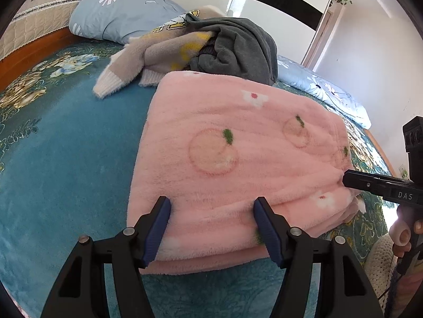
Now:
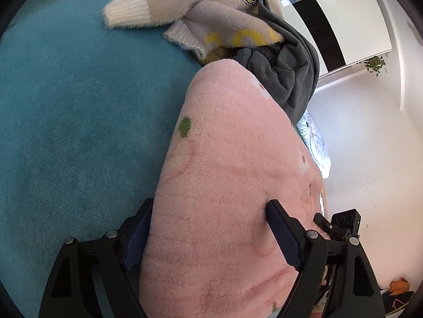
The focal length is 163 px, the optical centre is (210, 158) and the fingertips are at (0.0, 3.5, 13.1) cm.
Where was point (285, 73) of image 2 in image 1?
[220, 54]
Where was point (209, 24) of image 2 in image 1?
[163, 60]
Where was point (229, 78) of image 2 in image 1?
[164, 85]
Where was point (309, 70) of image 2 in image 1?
[246, 38]
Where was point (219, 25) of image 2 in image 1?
[167, 56]
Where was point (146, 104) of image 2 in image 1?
[136, 127]
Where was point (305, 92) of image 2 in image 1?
[255, 55]
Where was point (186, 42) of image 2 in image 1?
[155, 81]
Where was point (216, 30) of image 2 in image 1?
[170, 60]
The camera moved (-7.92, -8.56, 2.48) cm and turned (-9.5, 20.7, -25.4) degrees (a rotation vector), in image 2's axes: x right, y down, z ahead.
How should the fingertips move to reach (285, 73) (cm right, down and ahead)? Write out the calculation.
In image 1: (220, 54)
Lens distortion: significant, but it mostly cancels in the depth
Corrected for the turn = (220, 54) rotated by (9.5, -20.7, 25.4) degrees = (216, 16)
Parallax in x = 216 − 285 = -69 px
Pixels from centre = 216 − 210 = 6 px
Depth = (focal length × move right − pixels from centre × move ahead) / parallax = (163 × (-7.92) − 6 × 2.48) / (-69) = (-1290.96 − 14.88) / (-69) = -1305.84 / (-69) = 18.9 cm
Right of the camera ≈ 10.6 cm
Down from the camera ≈ -11.9 cm
Offset = (right, down, depth) − fingertips = (10.6, -11.9, 18.9) − (0.0, 3.5, 13.1) = (10.6, -15.4, 5.8) cm
Would the fingertips close on that exact spot? no
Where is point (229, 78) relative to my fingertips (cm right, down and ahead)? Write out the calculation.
In image 1: (164, 85)
Lens distortion: significant, but it mostly cancels in the depth
Corrected for the turn = (164, 85) rotated by (9.5, -20.7, 25.4) degrees = (139, 3)
Parallax in x = 139 − 229 = -90 px
Pixels from centre = 139 − 210 = -71 px
Depth = (focal length × move right − pixels from centre × move ahead) / parallax = (163 × (-7.92) − (-71) × 2.48) / (-90) = (-1290.96 − (-176.08)) / (-90) = -1114.88 / (-90) = 12.4 cm
Right of the camera ≈ 1.5 cm
Down from the camera ≈ -6.6 cm
Offset = (right, down, depth) − fingertips = (1.5, -6.6, 12.4) − (0.0, 3.5, 13.1) = (1.5, -10.1, -0.7) cm
Would the fingertips close on that exact spot? no
